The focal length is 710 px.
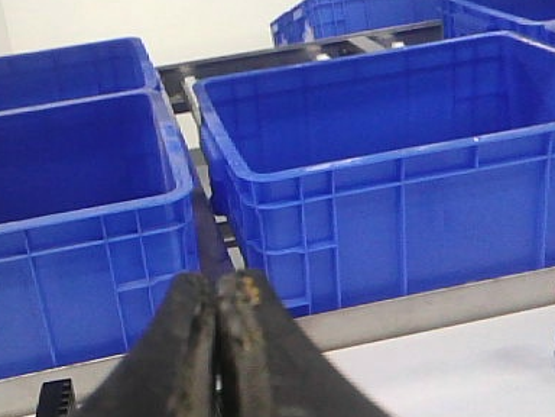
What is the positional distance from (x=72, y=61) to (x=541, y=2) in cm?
75.2

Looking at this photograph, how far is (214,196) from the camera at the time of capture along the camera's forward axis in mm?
877

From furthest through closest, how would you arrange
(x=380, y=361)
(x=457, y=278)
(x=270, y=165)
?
(x=270, y=165), (x=457, y=278), (x=380, y=361)

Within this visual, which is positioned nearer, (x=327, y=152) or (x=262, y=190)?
(x=262, y=190)

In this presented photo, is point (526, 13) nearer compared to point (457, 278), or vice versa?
point (457, 278)

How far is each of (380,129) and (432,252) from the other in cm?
27.8

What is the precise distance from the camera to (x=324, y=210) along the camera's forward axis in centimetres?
62.9

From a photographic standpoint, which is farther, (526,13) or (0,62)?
(526,13)

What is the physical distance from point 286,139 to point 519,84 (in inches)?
11.80

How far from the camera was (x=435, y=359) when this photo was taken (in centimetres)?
64.6

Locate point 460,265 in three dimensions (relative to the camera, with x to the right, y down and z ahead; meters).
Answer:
(0.170, 0.052, 0.695)

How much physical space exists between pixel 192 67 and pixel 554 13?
68.1 cm

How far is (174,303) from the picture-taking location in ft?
0.33

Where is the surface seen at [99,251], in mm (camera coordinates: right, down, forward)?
(-149, 36, 587)

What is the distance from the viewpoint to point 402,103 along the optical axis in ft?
2.99

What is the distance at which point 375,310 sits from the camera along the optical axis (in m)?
0.68

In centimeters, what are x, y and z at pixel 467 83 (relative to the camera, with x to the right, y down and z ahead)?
(23.9, -15.9, 92.0)

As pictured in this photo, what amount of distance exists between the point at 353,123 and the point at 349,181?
0.979 ft

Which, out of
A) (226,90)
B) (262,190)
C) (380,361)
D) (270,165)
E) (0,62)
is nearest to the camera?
(262,190)

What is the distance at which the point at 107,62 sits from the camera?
1099 millimetres

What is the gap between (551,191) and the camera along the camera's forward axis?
0.68 metres

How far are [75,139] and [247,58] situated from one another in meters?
0.65

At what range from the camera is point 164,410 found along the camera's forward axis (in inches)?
2.89
